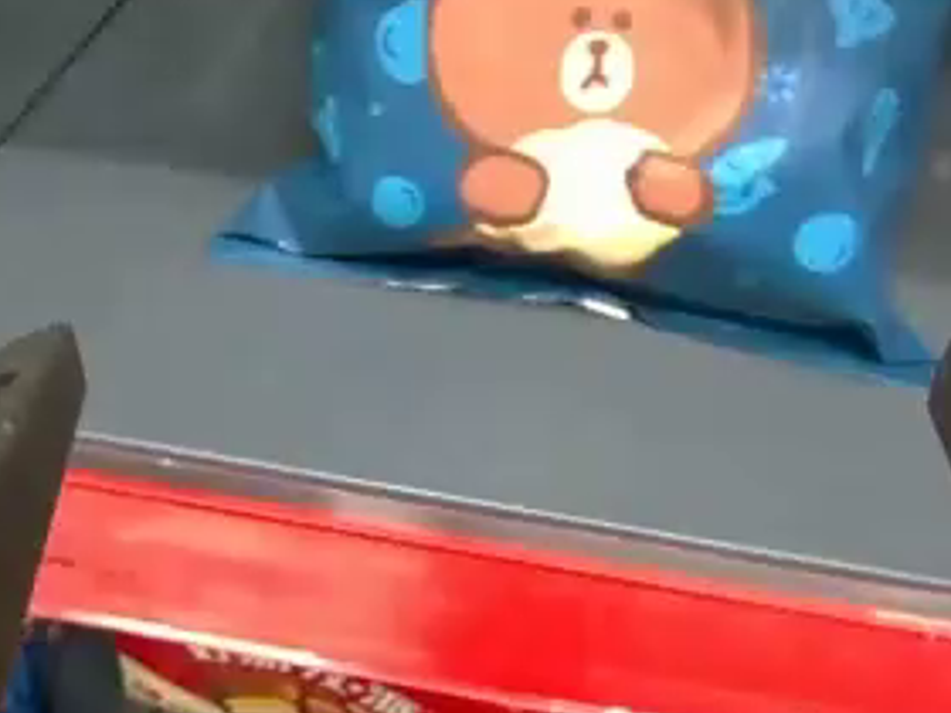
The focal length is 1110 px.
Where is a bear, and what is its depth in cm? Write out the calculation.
Position in the image: (596, 49)
Endpoints: (428, 46), (760, 71)
Apparent size = sqrt((760 - 428)**2 + (71 - 46)**2) = 333 px
True size ~ 8.5 cm
Depth = focal length * true size / apparent size = 1110 * 8.5 / 333 = 28.3 cm
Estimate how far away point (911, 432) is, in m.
0.299
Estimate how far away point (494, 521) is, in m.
0.267
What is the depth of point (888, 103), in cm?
29.8
